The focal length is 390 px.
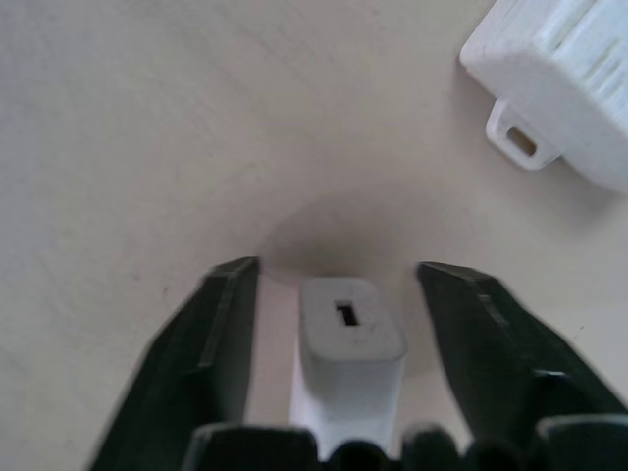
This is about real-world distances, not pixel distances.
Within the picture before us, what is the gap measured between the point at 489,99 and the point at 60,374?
0.15m

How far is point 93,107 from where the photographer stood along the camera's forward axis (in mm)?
96

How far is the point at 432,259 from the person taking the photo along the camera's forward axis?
0.12 metres

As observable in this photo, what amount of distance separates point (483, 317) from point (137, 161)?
0.297 ft

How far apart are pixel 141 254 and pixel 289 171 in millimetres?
48

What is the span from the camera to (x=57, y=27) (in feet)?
0.29

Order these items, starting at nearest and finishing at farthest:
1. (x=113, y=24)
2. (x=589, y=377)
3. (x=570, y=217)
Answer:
(x=589, y=377), (x=113, y=24), (x=570, y=217)

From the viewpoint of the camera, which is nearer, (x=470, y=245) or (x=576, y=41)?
(x=576, y=41)

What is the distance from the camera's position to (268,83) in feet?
0.33

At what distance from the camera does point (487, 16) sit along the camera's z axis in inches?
3.83

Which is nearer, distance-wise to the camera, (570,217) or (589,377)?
(589,377)

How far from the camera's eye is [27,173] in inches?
3.87

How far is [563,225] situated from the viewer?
0.12 m

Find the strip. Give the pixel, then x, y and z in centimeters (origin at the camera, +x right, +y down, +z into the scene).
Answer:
[559,70], at (4.9, -3.2, 7.6)

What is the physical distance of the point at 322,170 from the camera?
0.355ft

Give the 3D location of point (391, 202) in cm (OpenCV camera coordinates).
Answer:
(2.4, -0.9, 11.4)

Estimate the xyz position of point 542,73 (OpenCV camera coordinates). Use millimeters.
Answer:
(49, -34, 80)

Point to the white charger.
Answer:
(350, 338)

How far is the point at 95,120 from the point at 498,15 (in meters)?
0.10
